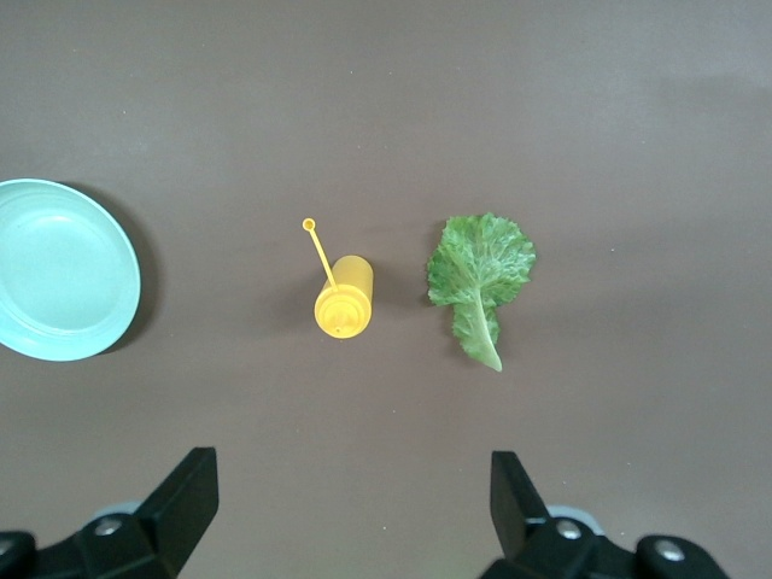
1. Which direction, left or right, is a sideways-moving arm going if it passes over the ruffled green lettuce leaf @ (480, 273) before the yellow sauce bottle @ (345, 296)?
Left
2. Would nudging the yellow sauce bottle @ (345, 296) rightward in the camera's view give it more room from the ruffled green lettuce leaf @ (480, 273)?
No
